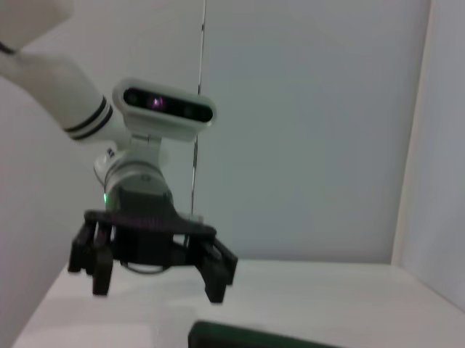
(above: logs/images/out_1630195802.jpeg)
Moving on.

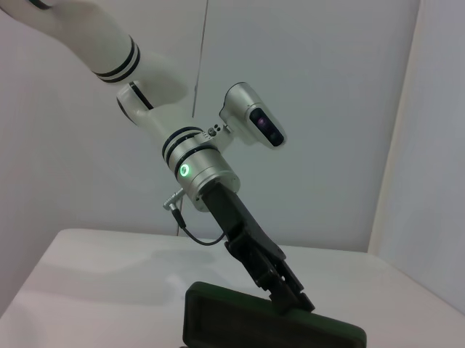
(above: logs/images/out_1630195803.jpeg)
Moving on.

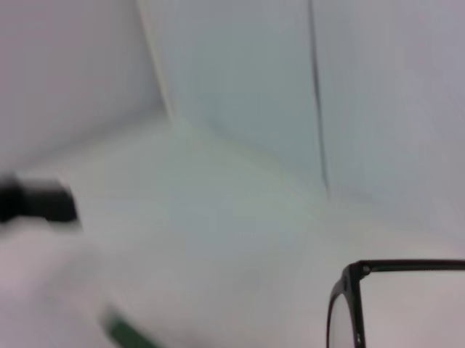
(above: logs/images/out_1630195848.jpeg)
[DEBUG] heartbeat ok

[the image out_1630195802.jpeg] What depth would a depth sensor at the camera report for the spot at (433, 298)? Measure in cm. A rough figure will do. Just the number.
69
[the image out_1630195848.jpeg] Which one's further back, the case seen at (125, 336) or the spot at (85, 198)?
spot at (85, 198)
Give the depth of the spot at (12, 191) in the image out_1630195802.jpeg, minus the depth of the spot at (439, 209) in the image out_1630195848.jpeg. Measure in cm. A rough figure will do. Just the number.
16
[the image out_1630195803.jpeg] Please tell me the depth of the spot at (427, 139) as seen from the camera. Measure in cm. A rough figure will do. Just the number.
73
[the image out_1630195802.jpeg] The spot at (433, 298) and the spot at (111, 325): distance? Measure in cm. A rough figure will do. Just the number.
48
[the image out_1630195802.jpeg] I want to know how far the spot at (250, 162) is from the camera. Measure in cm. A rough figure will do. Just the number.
74
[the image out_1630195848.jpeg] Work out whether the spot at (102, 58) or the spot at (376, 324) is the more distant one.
spot at (102, 58)
